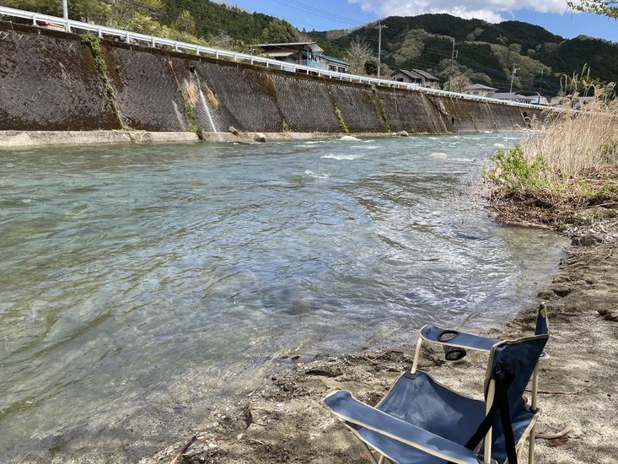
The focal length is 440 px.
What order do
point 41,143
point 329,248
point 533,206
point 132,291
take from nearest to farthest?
point 132,291, point 329,248, point 533,206, point 41,143

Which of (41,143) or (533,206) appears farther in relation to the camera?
(41,143)

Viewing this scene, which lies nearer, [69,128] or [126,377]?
[126,377]

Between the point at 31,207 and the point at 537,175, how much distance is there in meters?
8.95

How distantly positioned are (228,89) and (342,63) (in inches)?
1974

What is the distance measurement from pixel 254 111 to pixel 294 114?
3407 mm

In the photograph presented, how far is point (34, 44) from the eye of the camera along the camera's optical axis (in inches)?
644

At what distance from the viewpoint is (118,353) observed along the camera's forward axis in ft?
11.2

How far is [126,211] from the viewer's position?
25.4ft

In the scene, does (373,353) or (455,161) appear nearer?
(373,353)

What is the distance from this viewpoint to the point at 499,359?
4.65 ft

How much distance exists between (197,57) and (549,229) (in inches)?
790

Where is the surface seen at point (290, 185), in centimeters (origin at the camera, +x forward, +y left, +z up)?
(1117, 47, 119)

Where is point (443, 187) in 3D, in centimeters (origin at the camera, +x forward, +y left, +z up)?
(1142, -350, 115)

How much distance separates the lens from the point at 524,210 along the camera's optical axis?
26.5 feet

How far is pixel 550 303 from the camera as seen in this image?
4241 mm

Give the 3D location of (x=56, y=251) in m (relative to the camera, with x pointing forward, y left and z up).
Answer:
(5.61, 3.19, -0.25)

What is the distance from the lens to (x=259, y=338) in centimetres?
368

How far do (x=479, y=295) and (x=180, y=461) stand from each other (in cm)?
350

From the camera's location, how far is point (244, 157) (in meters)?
16.2

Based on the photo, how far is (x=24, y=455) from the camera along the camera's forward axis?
2.38 m

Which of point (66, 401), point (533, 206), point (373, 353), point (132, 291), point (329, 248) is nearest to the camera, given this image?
point (66, 401)

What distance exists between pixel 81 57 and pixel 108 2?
36335mm
